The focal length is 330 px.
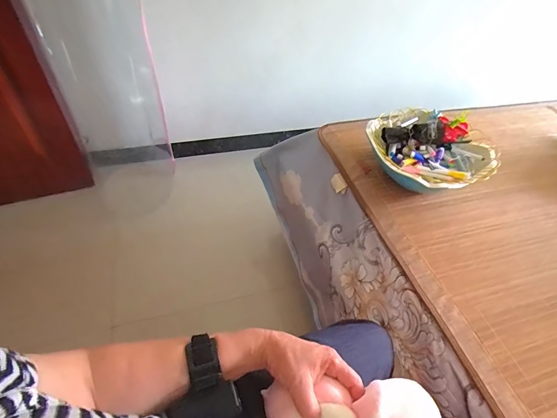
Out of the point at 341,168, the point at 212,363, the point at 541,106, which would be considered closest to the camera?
the point at 212,363

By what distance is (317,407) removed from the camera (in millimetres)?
365

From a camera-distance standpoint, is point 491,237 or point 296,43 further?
point 296,43

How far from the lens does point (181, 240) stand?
1.560 meters

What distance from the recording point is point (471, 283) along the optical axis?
643mm

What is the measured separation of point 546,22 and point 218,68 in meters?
1.889

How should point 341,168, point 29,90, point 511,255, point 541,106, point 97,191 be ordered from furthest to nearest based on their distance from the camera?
point 97,191 → point 541,106 → point 29,90 → point 341,168 → point 511,255

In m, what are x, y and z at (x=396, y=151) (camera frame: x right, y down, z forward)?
(0.281, -0.137, 0.788)

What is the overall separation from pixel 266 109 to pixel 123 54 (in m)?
0.617

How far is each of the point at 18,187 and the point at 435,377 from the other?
4.675 ft

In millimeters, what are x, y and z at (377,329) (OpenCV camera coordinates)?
(175, 212, 586)

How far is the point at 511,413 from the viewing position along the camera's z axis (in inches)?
19.53

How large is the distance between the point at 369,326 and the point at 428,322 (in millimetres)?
113

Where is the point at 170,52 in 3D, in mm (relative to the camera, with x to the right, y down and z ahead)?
(-329, -476, 1005)

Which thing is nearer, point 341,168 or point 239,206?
point 341,168

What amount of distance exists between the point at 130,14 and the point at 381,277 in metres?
0.853

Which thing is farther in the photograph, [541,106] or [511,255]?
[541,106]

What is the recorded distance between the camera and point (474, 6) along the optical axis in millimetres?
1581

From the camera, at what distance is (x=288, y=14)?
1169 millimetres

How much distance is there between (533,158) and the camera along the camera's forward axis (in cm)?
94.8

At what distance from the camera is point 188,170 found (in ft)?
4.973

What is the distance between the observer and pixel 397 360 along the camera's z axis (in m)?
0.635

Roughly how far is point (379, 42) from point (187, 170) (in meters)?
1.068
